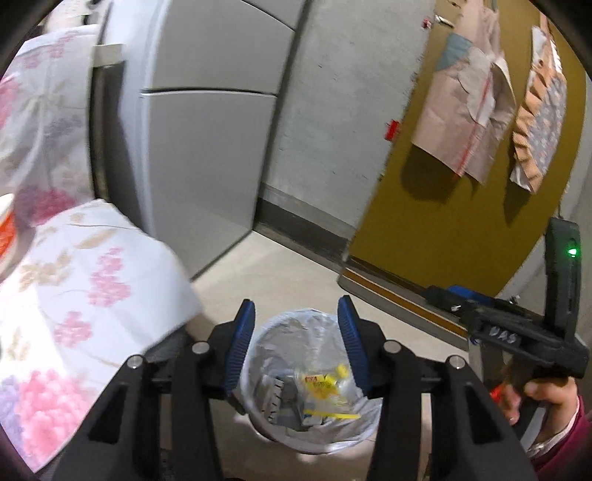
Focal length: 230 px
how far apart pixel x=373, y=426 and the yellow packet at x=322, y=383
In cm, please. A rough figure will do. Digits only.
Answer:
18
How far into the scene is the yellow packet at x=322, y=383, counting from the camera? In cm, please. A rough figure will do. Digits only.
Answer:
44
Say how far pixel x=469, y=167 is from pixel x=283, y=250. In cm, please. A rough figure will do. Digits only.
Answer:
81
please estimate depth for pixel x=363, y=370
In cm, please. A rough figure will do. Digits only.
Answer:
7
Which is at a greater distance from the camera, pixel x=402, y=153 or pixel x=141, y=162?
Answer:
pixel x=402, y=153
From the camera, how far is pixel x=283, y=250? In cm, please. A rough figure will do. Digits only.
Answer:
100
